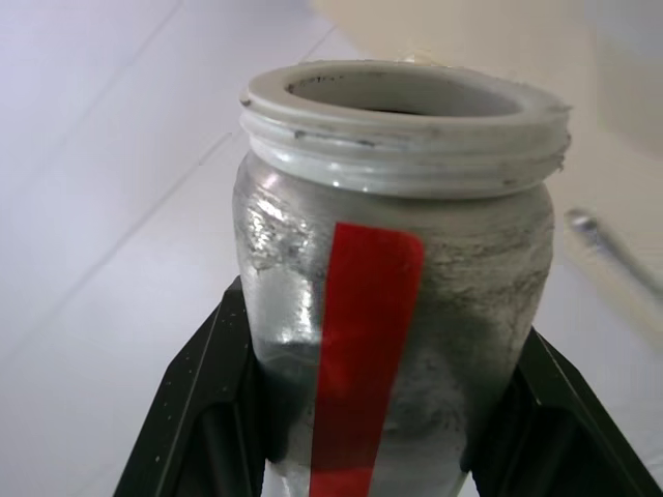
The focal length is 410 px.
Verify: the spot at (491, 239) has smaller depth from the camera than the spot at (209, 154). yes
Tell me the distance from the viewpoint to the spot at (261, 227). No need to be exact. 57 mm
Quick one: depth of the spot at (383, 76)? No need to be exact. 68 mm
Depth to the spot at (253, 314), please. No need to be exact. 62 mm
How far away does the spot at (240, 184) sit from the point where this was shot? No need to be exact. 62 mm
